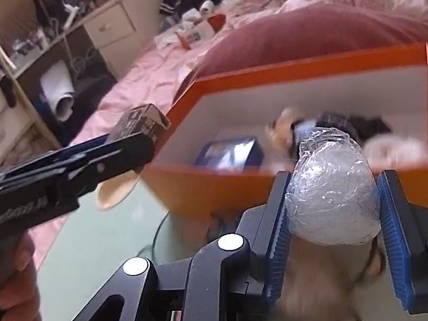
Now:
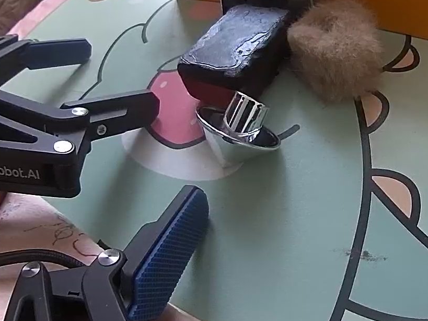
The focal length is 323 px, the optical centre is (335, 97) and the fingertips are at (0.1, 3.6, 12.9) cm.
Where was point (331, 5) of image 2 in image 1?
[294, 256]
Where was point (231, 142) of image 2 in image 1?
out of view
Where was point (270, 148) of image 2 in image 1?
out of view
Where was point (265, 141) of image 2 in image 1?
out of view
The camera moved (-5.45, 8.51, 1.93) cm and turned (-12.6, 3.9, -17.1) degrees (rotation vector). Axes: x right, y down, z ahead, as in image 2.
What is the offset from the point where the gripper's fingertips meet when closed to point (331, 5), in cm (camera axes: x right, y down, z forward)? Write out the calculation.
In image 1: (294, 256)
Lens distortion: too large to triangulate
Depth ≈ 16.2 cm
Right of the camera ≈ -0.2 cm
Down from the camera ≈ -4.8 cm
From the fingertips = (right, down, depth) − fingertips = (-0.2, -4.8, 16.2) − (0.1, 3.6, 12.9) = (-0.3, -8.4, 3.3) cm
Is that point where the fingertips would close? no
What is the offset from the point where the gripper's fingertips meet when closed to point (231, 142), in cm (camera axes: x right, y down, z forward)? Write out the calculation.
In image 1: out of view, so can't triangulate
Depth ≈ 11.5 cm
Right of the camera ≈ -3.9 cm
Down from the camera ≈ 1.7 cm
From the fingertips = (right, down, depth) − fingertips = (-3.9, 1.7, 11.5) − (0.1, 3.6, 12.9) = (-4.0, -1.9, -1.4) cm
Is that point where the fingertips would close? no
